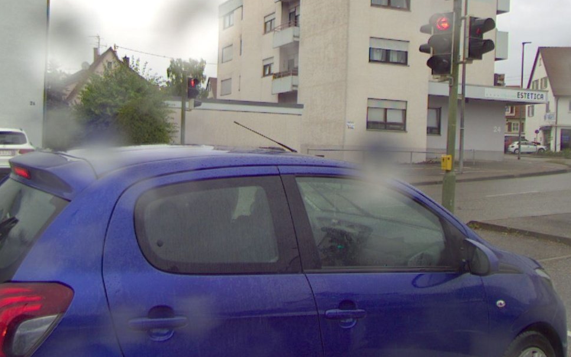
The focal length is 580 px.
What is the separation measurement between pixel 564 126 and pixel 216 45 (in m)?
44.6

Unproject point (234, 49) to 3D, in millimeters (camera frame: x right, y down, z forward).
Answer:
(-4257, -10204, 47424)

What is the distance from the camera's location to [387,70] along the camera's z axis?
30.9 metres

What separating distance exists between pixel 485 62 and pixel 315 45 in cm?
1092

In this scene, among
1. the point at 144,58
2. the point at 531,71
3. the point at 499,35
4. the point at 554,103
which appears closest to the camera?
the point at 144,58

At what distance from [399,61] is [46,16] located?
18546mm

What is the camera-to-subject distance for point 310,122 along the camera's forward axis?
32553mm

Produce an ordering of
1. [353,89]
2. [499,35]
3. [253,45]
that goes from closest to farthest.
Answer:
[353,89], [499,35], [253,45]

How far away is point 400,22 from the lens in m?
31.2

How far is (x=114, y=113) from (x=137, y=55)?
9.32 ft

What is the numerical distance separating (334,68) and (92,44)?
4385 centimetres

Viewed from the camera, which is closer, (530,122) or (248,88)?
(248,88)

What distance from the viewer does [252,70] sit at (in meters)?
39.4

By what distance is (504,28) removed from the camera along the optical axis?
36753mm

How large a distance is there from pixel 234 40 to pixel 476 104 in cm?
2020

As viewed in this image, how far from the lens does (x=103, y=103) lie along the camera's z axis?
16762mm

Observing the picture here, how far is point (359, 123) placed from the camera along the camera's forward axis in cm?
3029

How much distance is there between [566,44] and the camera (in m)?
77.1

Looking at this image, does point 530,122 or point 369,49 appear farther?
point 530,122

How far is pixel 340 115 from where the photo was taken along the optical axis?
2989cm

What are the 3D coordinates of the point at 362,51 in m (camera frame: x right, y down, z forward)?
(3.80, -6.23, 30.11)

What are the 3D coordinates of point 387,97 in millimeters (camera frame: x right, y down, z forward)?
(5168, -4064, 31082)
